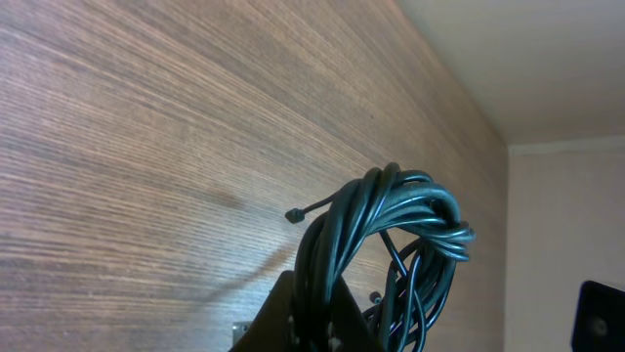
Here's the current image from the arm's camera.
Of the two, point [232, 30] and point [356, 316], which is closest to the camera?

point [356, 316]

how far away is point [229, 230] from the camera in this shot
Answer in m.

around 0.24 m

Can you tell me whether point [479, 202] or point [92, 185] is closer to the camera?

point [92, 185]

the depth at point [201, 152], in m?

around 0.23 m

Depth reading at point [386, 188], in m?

around 0.10 m

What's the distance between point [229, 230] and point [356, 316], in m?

around 0.19 m

